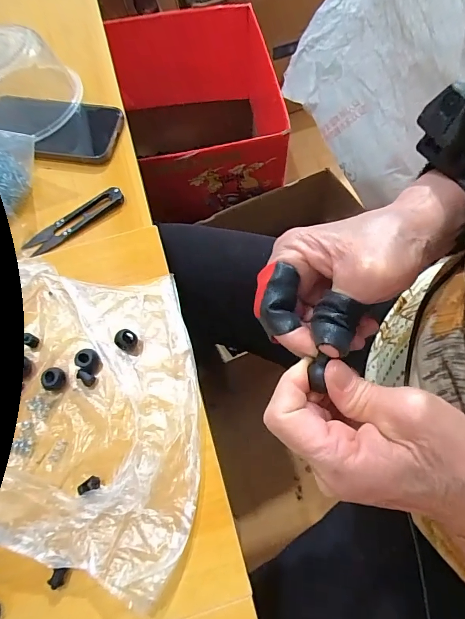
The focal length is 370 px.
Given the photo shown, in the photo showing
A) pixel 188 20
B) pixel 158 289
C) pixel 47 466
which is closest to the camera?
pixel 47 466

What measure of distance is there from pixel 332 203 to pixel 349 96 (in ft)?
0.71

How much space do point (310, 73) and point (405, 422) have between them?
20.38 inches

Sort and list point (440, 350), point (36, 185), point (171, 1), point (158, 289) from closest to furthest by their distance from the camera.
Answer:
point (440, 350)
point (158, 289)
point (36, 185)
point (171, 1)

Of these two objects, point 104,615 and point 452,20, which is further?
point 452,20

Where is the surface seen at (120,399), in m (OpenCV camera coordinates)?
(-0.087, 0.070, 0.282)

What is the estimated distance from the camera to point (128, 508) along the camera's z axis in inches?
9.80

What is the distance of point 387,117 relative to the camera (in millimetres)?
501

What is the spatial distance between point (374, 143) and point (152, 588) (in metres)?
0.57

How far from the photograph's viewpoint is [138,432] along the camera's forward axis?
0.27 meters

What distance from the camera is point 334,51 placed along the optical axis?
465 mm

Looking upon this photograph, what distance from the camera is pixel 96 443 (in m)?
0.27

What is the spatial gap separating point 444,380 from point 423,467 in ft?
0.30

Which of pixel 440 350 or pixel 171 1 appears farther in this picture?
pixel 171 1

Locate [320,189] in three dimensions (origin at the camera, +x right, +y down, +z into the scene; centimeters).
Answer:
(16.4, -22.4, 68.2)

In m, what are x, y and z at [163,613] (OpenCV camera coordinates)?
(-0.044, 0.193, 0.232)

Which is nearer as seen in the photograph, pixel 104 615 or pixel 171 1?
pixel 104 615

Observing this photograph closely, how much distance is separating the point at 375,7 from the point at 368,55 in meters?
0.05

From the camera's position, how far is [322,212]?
2.289 feet

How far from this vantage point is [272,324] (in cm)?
20.2

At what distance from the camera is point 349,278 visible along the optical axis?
0.611 feet

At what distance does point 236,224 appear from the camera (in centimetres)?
68.0

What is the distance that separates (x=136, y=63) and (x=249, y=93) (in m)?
0.25
